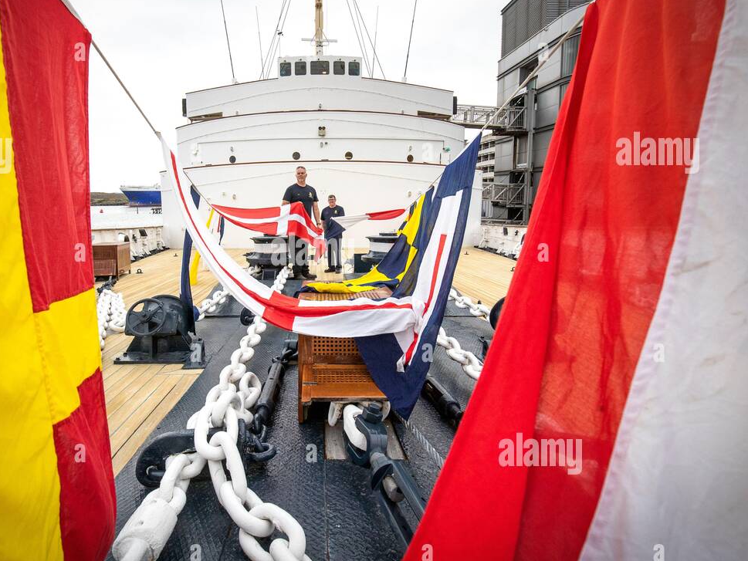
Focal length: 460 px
Query: the depth at the wooden crate at (333, 364)?
a: 12 feet b: 7 feet
Result: a
Query: Is point (583, 307) less than 3 feet from the camera?
a: Yes b: No
Result: b
Query: Depth-wise, which is further back, point (722, 255) or point (587, 400)?
a: point (587, 400) b: point (722, 255)
Result: a
Query: distance from camera to point (577, 498)?
a: 6 feet b: 3 feet
Result: a
